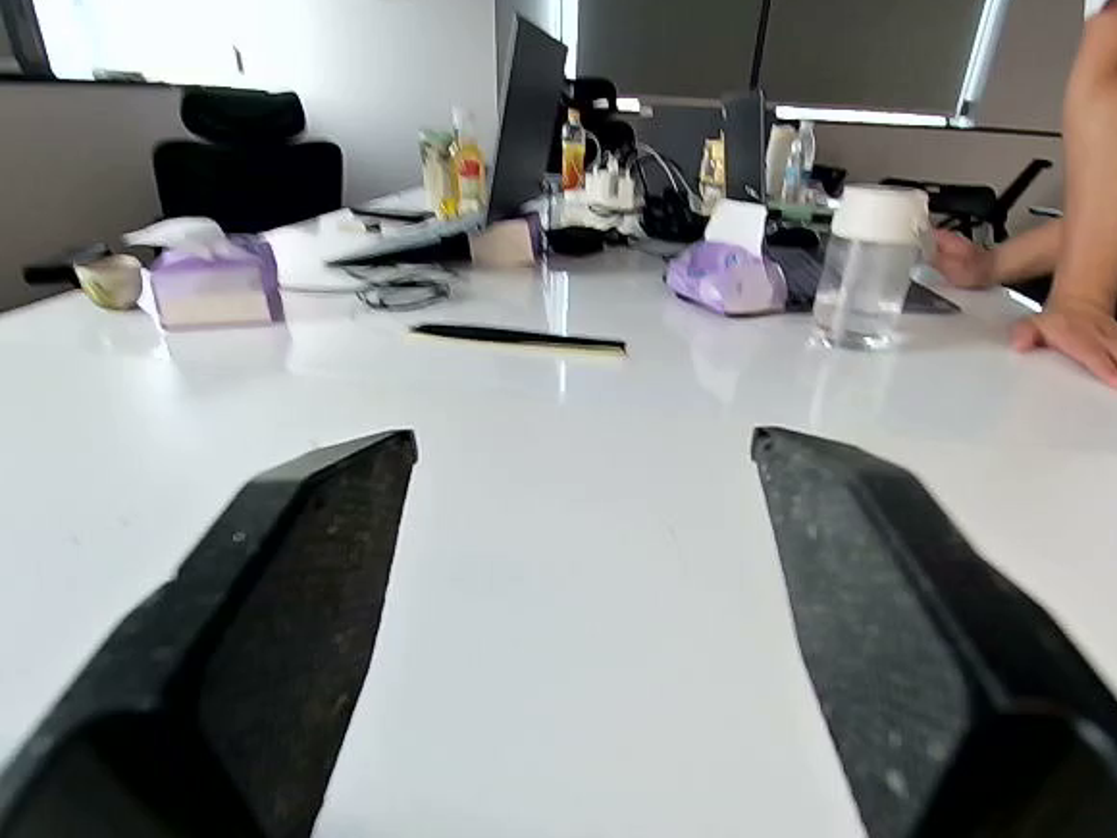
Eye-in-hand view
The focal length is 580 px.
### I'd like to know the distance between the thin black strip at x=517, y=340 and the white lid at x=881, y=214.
roughly 363 mm

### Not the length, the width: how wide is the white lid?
roughly 50 mm

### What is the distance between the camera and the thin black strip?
roughly 577 mm

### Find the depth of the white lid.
roughly 545 mm

